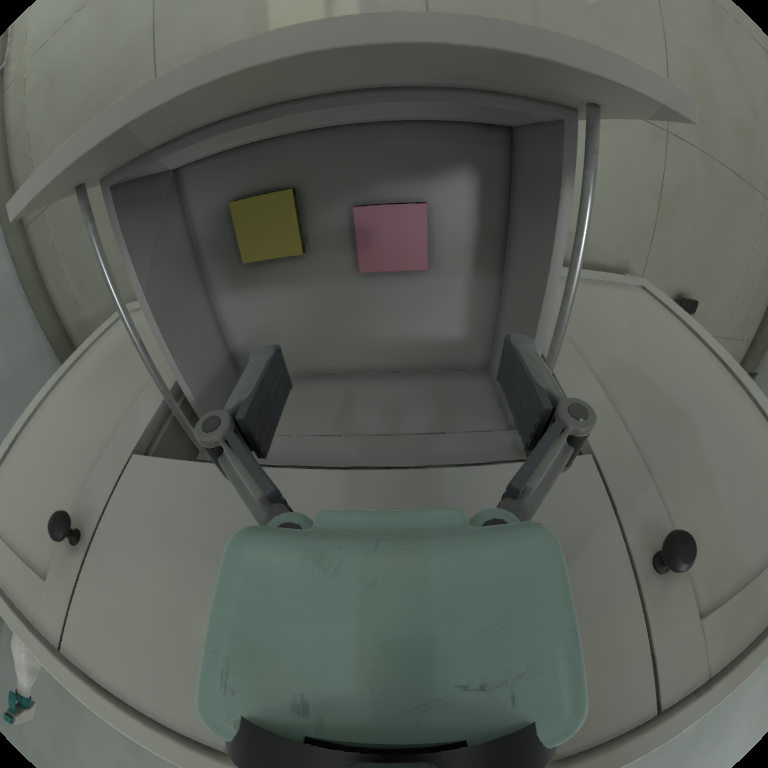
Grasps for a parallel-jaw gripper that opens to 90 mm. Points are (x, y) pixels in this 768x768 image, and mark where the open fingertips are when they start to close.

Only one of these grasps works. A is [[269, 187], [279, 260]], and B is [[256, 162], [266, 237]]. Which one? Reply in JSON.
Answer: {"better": "A", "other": "finger_hits_object"}

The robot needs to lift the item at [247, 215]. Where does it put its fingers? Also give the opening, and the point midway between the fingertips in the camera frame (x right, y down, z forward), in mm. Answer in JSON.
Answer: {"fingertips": [[233, 232], [306, 219]], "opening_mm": 90, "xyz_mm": [-129, -176, 299]}

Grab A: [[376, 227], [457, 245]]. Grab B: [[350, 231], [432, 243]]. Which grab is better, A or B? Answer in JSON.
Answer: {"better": "B", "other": "finger_hits_object"}

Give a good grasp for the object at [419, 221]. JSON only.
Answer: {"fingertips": [[350, 239], [433, 235]]}

